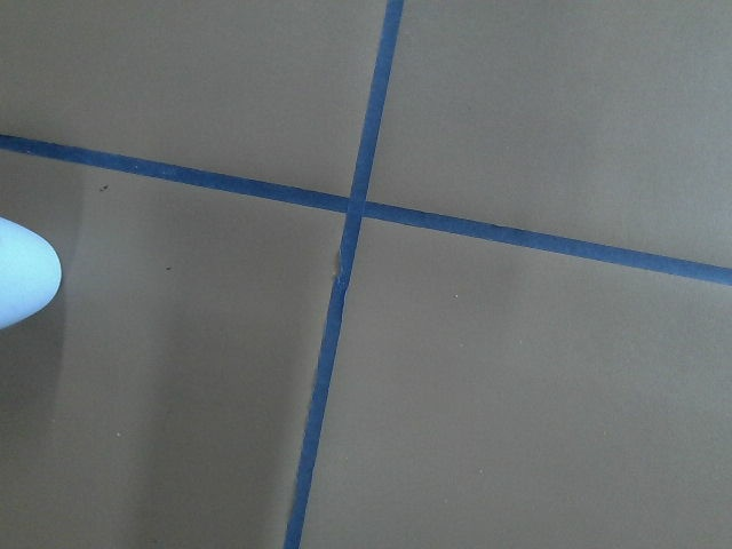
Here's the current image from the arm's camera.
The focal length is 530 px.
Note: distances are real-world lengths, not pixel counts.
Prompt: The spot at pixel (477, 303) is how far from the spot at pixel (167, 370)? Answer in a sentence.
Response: The 3D distance between the spot at pixel (167, 370) and the spot at pixel (477, 303) comes to 20.2 centimeters.

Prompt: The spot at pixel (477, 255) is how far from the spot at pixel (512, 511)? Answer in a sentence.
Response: The 3D distance between the spot at pixel (512, 511) and the spot at pixel (477, 255) comes to 16.5 centimeters.

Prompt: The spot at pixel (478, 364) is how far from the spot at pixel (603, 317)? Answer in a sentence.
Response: The 3D distance between the spot at pixel (603, 317) and the spot at pixel (478, 364) comes to 8.4 centimeters.

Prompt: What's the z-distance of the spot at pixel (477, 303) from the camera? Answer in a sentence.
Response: The spot at pixel (477, 303) sits 33.4 centimeters from the camera.

